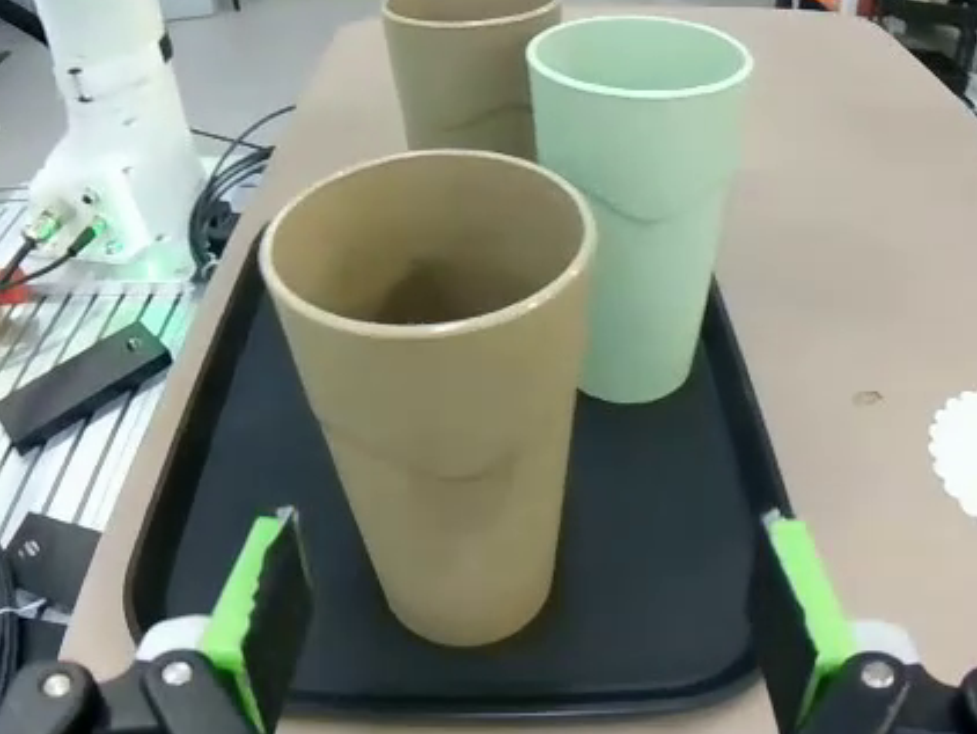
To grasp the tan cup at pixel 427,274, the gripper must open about 0.074 meters.
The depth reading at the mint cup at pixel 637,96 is 0.274 meters.
